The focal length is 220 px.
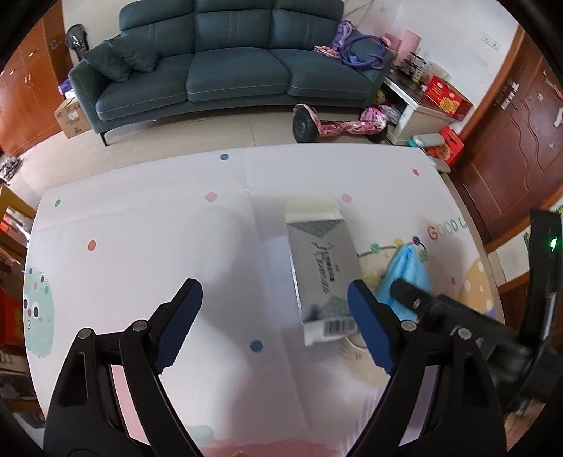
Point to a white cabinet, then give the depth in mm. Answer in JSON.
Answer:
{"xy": [418, 112], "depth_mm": 1106}

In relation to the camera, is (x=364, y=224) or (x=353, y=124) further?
(x=353, y=124)

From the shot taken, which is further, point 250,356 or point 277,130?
point 277,130

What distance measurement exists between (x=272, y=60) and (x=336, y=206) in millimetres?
1306

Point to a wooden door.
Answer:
(510, 140)

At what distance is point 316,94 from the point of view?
44.64 inches

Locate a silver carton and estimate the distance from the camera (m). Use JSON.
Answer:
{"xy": [323, 267], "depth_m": 0.168}

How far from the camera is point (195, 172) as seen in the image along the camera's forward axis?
8.86 inches

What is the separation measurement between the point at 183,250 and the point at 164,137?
1282 millimetres

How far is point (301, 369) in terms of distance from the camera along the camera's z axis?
14.5 cm

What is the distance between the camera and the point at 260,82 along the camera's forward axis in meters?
1.017

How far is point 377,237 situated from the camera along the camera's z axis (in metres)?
0.215

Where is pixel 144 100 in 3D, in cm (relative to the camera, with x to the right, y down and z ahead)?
(-74.5, -68.7, 90.3)

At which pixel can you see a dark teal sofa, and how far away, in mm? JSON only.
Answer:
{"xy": [228, 66], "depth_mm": 970}

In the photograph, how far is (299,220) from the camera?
0.190m

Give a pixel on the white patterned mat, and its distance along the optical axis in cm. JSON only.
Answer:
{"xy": [140, 246], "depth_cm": 17.6}

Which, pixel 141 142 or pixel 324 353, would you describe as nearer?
pixel 324 353

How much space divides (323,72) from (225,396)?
4.677 ft

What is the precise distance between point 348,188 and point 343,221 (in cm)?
6.7

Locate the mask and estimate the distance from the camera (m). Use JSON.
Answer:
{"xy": [404, 270], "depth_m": 0.176}

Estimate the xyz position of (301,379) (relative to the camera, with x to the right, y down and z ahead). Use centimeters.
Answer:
(1.9, 12.6, 14.1)

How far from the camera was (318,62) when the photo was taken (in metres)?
1.110

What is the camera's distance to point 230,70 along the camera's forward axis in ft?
3.117
